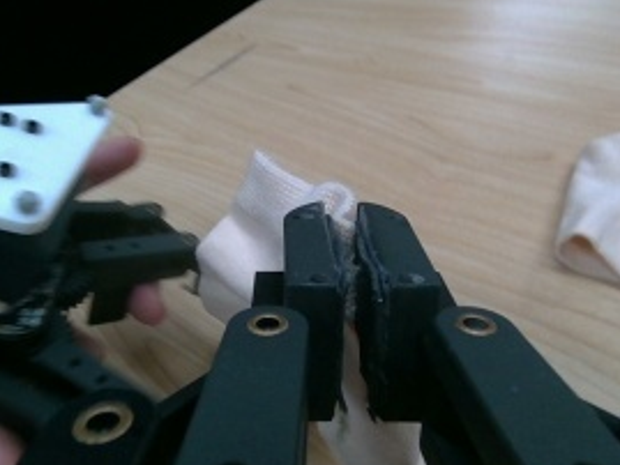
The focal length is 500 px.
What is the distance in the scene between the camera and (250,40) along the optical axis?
496 mm

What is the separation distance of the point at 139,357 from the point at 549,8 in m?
0.417

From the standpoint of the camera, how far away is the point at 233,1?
0.740m

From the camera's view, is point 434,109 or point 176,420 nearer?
point 176,420

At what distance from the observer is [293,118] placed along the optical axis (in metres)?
0.380

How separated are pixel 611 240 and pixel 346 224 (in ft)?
0.565

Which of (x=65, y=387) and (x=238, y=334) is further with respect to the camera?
(x=65, y=387)

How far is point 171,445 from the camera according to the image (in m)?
0.061

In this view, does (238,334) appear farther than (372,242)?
No

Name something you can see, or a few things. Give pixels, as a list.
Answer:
- pale sock (275,212)

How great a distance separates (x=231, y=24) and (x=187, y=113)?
171 millimetres

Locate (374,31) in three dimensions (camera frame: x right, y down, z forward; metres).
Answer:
(0.059, -0.185, 0.453)

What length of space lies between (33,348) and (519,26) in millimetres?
416

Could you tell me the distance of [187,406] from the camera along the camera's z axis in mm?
64

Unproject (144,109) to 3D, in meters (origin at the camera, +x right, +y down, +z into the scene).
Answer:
(-0.149, -0.111, 0.442)

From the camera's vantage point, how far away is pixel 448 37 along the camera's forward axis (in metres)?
0.418

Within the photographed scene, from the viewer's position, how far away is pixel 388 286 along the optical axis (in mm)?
79

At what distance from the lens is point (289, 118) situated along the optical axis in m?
0.381
